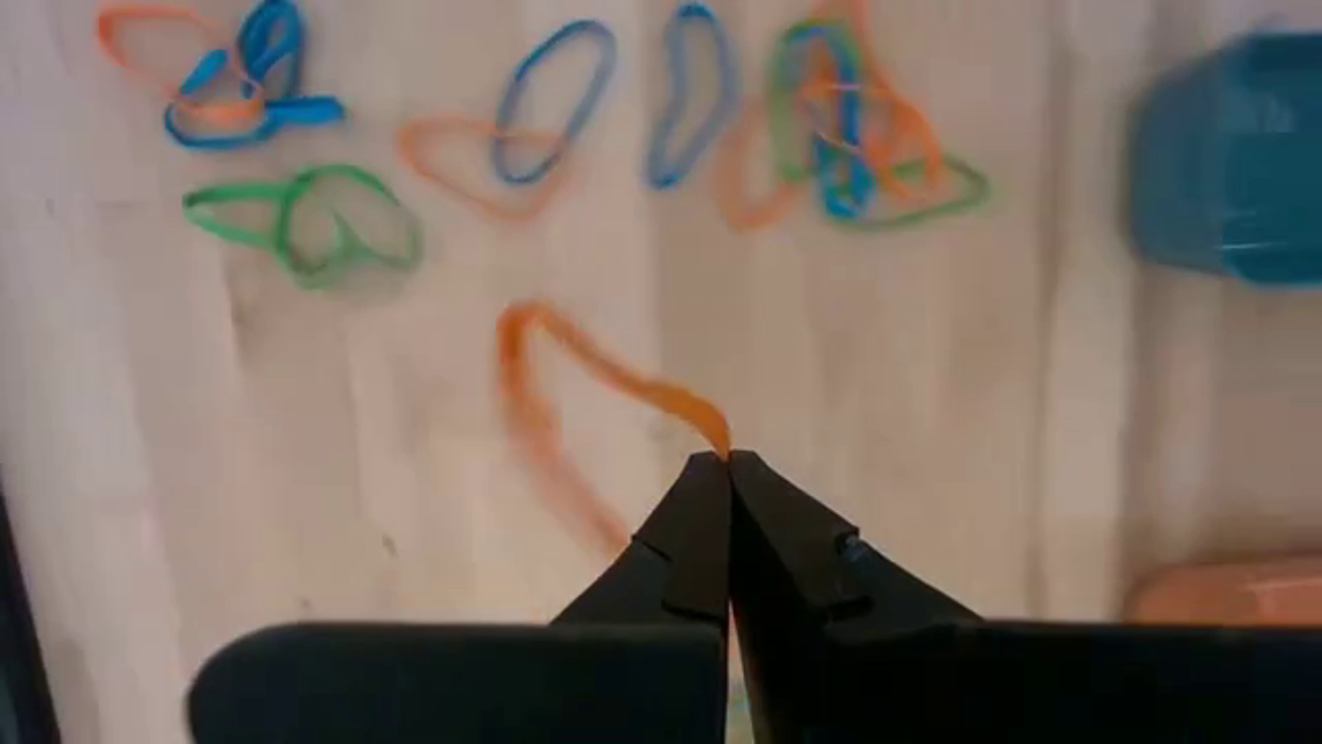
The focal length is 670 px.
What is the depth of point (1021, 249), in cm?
31.6
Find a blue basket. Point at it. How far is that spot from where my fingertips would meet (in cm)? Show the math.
Where the fingertips would meet: pixel (728, 496), depth ≈ 11.0 cm
Blue basket: pixel (1250, 203), depth ≈ 31.9 cm
Forward = object depth − fingertip depth = 31.9 − 11.0 = 20.9 cm
Right of the fingertips ≈ 27.1 cm
Down from the fingertips ≈ -10.4 cm
Distance = √(forward² + right² + down²) = √(20.9² + 27.1² + (-10.4)²) = 35.8 cm
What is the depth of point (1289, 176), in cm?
31.9
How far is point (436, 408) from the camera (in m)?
0.307
